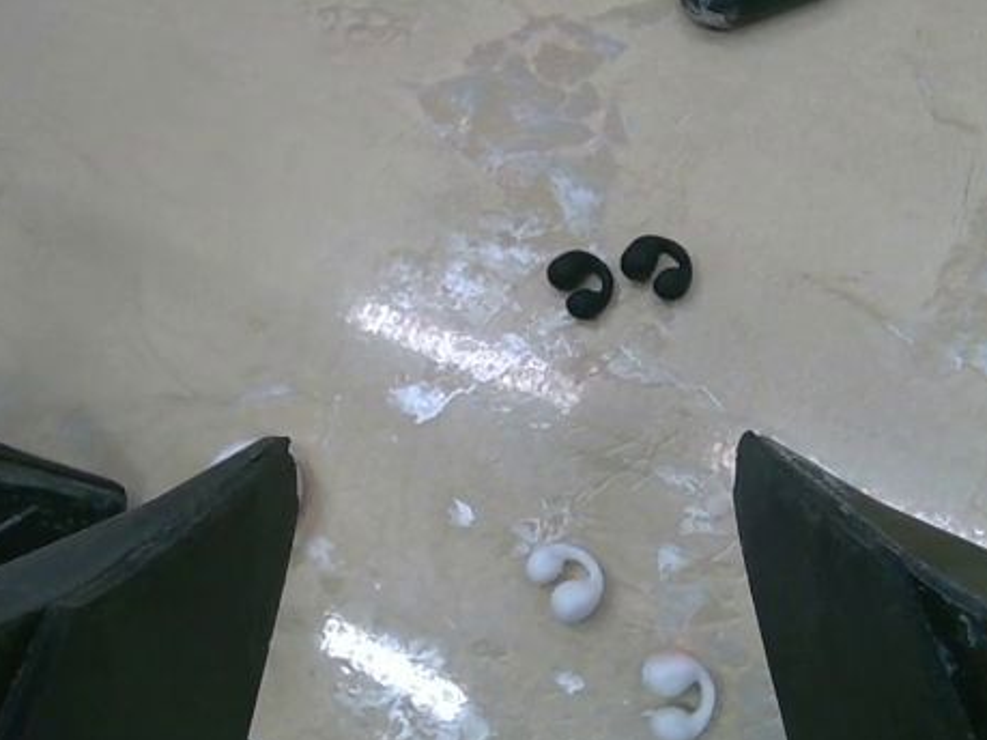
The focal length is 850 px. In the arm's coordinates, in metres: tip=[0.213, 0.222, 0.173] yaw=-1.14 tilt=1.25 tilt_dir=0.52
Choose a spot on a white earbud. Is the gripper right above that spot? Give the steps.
White earbud: at (577, 596)
Going straight down, the gripper lands at: (639, 562)
Error right in the picture ≈ -0.020 m
Error up in the picture ≈ -0.012 m
Picture right, in the arm's axes = (cos(yaw), sin(yaw)) = (cos(-1.14), sin(-1.14)) = (0.418, -0.909)
Picture up, in the arm's axes = (-sin(yaw), cos(yaw)) = (0.909, 0.418)
Move = error right × picture right + error up × picture up = -0.020 × (0.418, -0.909) + (-0.012) × (0.909, 0.418) = (-0.019, 0.013) m
New position = tip + move = (0.213, 0.222) + (-0.019, 0.013) = (0.194, 0.235) m
Distance to move = √((-0.019)² + 0.013²) = 0.023 m
Lined up (within 0.02 m)? 0.023 ≥ 0.02, so no
